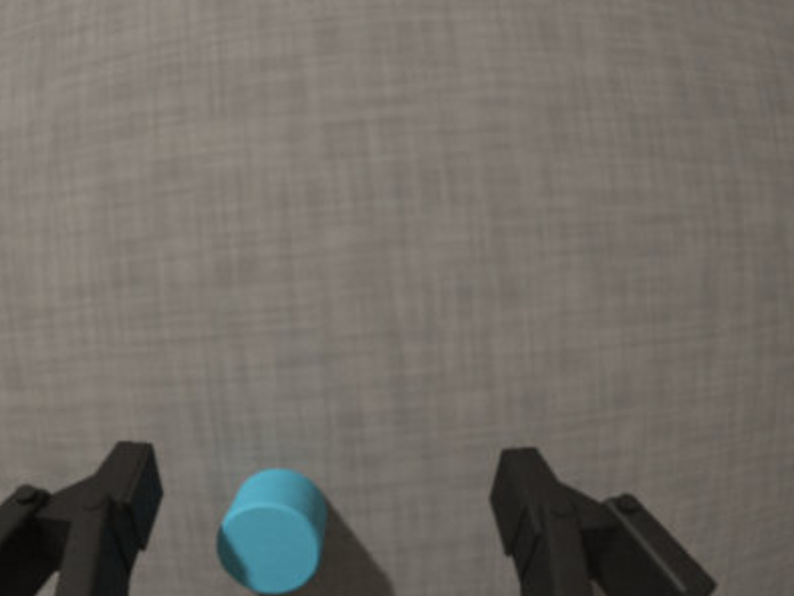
The alignment correction needed for the cylinder at pixel [273, 532] in the tool frame is 1.3 centimetres to the left and 1.6 centimetres down.
To face the spot at [377, 31] head-on, the arm should shift in its camera frame up.
The side of the gripper that the spot at [377, 31] is on is the right.
The axial distance from the jaws to the spot at [377, 31] is 6.8 centimetres.
